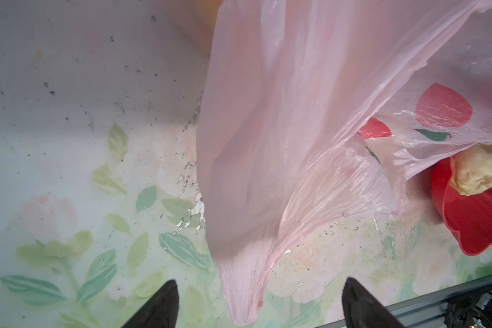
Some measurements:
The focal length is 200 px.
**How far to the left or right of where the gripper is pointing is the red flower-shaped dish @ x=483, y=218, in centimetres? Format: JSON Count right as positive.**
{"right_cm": 37.4}

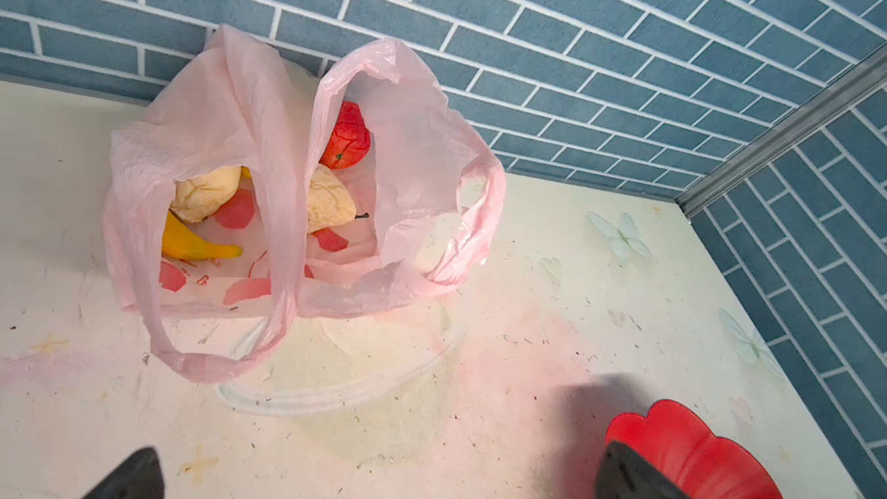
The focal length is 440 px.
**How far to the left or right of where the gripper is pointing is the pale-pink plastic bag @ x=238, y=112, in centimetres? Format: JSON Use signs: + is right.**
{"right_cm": -9.8}

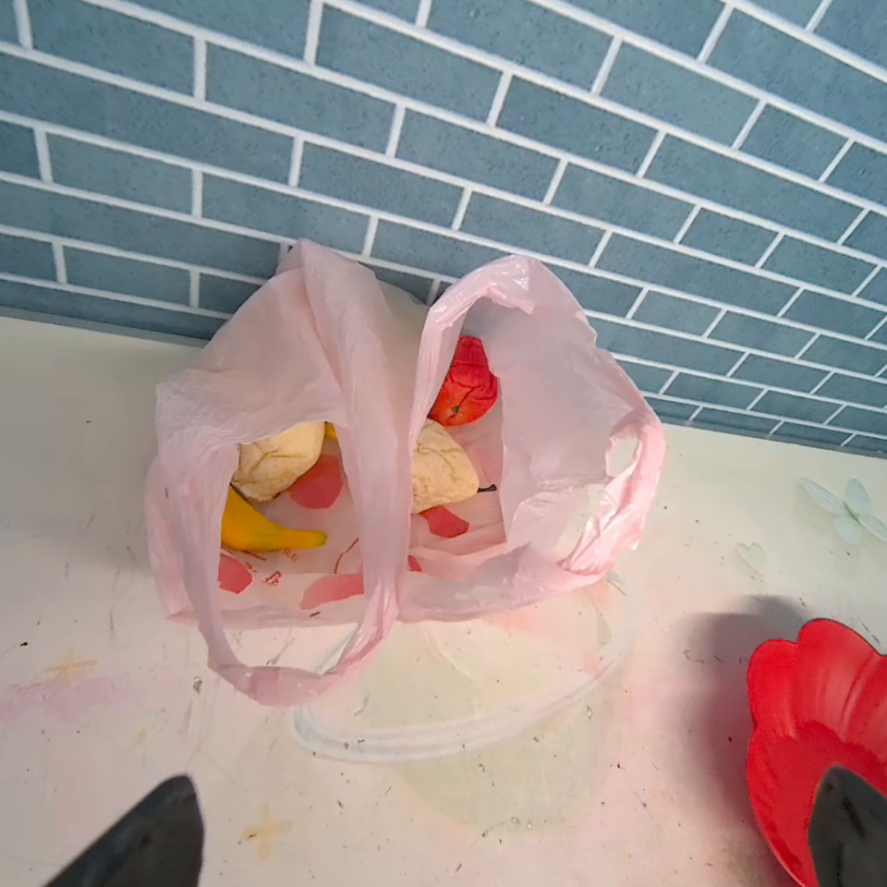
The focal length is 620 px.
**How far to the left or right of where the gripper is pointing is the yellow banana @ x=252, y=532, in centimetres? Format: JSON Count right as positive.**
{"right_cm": -16.0}

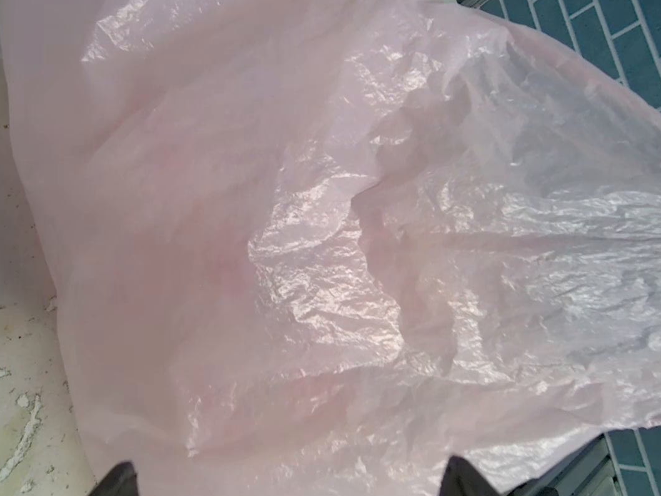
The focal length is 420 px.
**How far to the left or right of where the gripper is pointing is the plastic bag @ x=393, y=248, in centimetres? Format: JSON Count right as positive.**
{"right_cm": 3.7}

